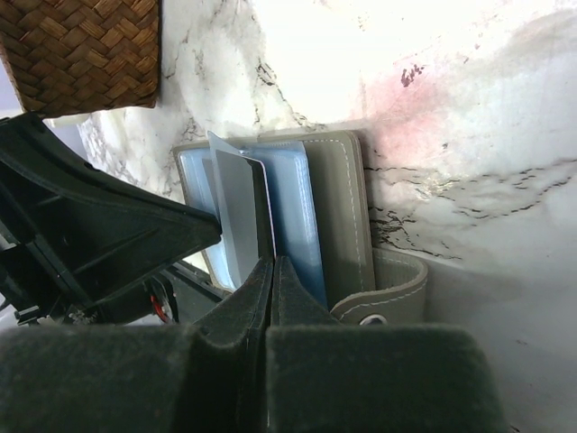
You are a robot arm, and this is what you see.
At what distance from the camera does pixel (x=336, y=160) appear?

Roughly 0.117 m.

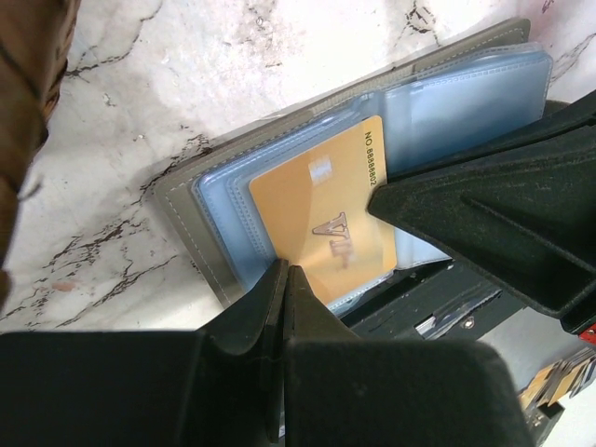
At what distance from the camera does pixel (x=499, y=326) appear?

Roughly 0.330 m.

